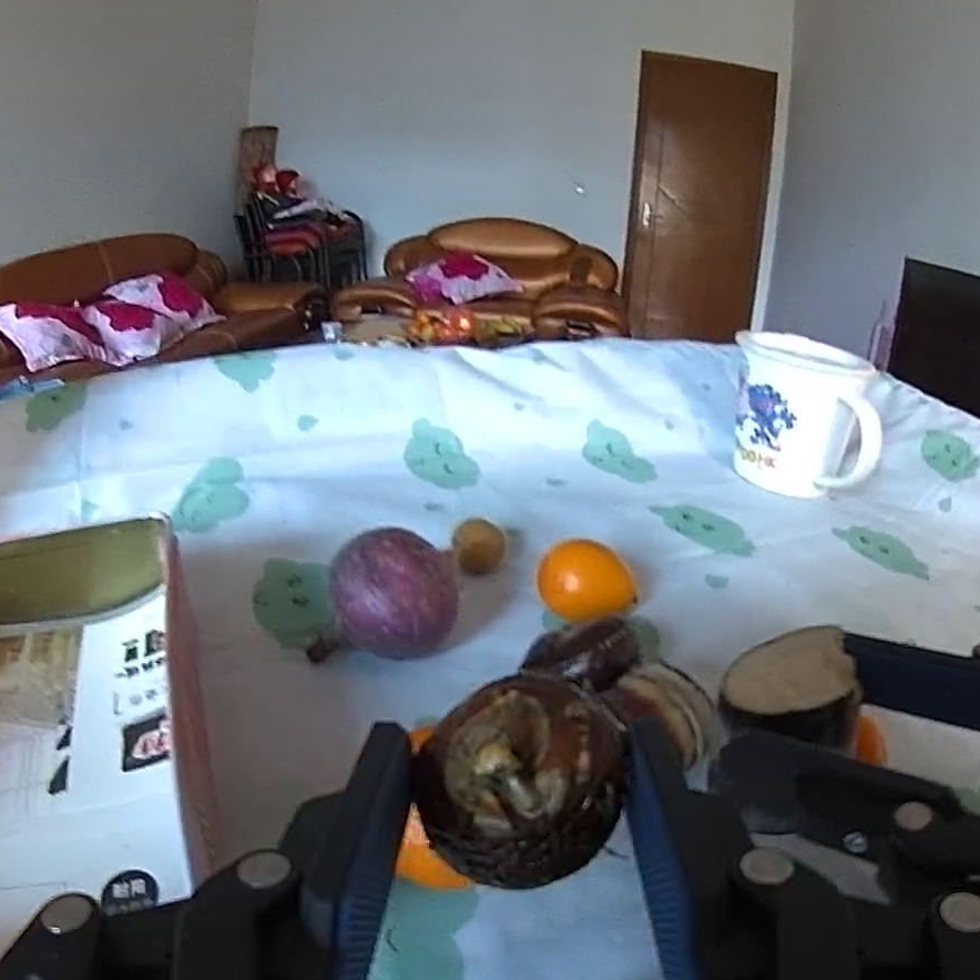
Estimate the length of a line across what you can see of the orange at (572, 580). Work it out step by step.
Actual size ≈ 3.8 cm
Endpoints: (538, 588), (628, 569)
Size in pixels = √((628 - 538)² + (588 - 569)²) = 92 px
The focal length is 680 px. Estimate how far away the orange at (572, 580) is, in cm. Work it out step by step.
Depth = focal length × actual size / size in pixels = 680 × 3.8 / 92 = 28.1 cm
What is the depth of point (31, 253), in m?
2.204
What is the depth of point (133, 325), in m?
2.219
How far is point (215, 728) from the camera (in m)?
0.214
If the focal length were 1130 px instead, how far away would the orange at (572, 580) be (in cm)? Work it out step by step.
Depth = focal length × actual size / size in pixels = 1130 × 3.8 / 92 = 46.7 cm
